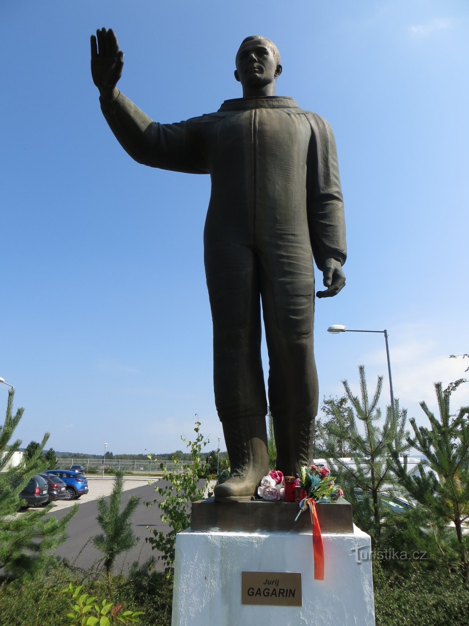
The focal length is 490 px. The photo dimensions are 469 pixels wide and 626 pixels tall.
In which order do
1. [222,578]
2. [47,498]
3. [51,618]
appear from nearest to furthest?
[222,578], [51,618], [47,498]

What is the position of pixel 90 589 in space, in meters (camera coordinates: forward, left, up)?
(5.35, 1.59, -3.04)

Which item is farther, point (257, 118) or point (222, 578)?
point (257, 118)

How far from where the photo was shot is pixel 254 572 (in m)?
2.33

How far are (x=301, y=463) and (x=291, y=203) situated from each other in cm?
162

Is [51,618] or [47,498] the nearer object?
[51,618]

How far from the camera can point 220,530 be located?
8.18 ft

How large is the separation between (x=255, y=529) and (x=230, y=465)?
0.43m

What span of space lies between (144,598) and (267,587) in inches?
137

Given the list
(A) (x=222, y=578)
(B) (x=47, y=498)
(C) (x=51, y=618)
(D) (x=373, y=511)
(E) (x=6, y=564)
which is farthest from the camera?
(B) (x=47, y=498)

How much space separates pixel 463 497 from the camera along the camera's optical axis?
5262 mm

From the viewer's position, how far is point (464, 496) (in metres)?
5.26

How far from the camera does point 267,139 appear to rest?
320 cm

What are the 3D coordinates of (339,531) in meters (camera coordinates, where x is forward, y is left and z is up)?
(2.40, -0.52, -1.08)

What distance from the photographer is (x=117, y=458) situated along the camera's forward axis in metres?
58.8

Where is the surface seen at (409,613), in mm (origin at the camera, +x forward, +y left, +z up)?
(4031, -1453, -2495)

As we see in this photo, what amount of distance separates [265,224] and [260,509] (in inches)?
65.6

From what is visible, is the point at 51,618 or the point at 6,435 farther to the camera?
the point at 6,435

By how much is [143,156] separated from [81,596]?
3240 mm

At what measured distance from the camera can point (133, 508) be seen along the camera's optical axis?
642 centimetres

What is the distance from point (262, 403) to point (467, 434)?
11.7 ft

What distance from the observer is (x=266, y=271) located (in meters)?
3.04

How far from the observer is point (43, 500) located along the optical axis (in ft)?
53.3
